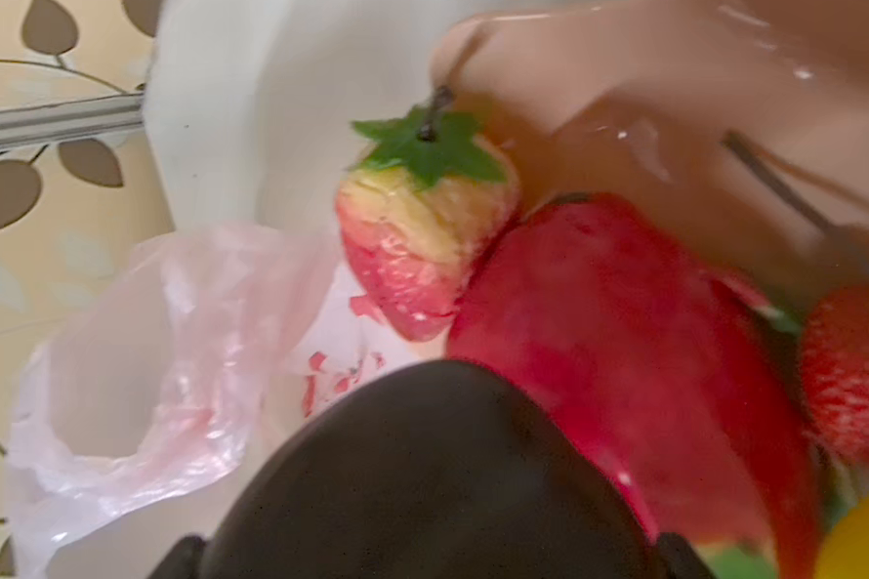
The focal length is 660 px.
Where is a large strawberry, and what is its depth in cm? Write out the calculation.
Pixel: (426, 201)
Opposite edges: (362, 285), (467, 114)
Size in pixels = √((467 − 362)² + (285 − 114)²) = 201 px
Physical size ≈ 5.5 cm
Distance = focal length × physical size / size in pixels = 660 × 5.5 / 201 = 18.1 cm
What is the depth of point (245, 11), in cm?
44.9
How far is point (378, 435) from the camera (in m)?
0.086
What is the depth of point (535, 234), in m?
0.171
